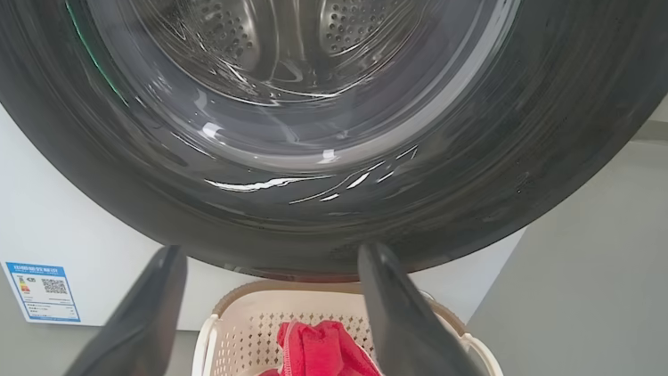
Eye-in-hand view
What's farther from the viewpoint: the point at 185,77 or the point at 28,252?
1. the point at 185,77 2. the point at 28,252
2. the point at 28,252
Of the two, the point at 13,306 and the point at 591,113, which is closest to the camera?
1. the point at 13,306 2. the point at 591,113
2. the point at 591,113
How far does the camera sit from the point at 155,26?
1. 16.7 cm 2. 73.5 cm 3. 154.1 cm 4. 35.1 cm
4. 35.1 cm
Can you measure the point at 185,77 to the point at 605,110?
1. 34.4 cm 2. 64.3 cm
1. 34.4 cm
